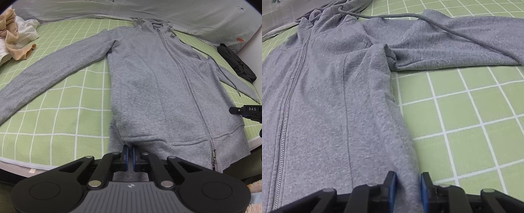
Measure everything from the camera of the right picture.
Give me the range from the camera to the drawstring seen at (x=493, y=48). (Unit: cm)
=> 24.1 centimeters.
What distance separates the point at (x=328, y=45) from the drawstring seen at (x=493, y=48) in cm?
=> 25.8 centimeters.
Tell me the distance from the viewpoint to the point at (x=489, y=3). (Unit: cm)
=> 35.2 centimeters.
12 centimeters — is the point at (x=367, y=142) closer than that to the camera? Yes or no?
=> No.
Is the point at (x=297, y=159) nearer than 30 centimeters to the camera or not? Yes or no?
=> Yes.
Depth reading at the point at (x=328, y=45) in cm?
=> 32.4 centimeters.
